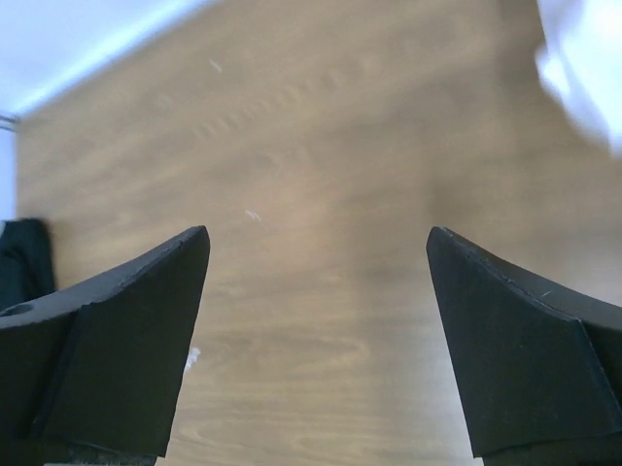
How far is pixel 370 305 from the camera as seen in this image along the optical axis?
1.159 ft

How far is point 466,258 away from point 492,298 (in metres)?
0.019

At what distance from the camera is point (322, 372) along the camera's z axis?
365mm

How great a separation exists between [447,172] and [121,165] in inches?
19.41

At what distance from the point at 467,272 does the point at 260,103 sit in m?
0.417

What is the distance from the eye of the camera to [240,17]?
51.8cm

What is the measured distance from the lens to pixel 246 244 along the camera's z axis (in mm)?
439

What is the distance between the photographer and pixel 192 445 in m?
0.436

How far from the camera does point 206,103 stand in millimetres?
526

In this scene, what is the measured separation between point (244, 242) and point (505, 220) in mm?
273

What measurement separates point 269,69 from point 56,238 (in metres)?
0.474

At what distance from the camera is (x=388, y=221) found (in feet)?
1.178

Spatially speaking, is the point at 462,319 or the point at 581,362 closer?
the point at 581,362

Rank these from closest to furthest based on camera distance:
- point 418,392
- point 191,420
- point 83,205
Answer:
point 418,392 → point 191,420 → point 83,205

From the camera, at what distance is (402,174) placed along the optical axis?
361 millimetres

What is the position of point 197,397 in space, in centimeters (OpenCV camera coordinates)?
(-14.1, 21.0, 44.8)

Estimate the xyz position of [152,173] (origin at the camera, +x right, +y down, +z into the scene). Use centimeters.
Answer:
(-24.0, -7.4, 55.7)

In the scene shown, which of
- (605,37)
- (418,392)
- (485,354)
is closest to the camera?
(485,354)

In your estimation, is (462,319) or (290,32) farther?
(290,32)

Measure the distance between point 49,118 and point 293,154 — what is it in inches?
20.93

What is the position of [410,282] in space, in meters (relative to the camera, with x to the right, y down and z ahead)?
(0.086, 0.052, 0.340)

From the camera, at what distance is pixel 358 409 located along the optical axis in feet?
1.119

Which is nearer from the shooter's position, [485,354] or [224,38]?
[485,354]
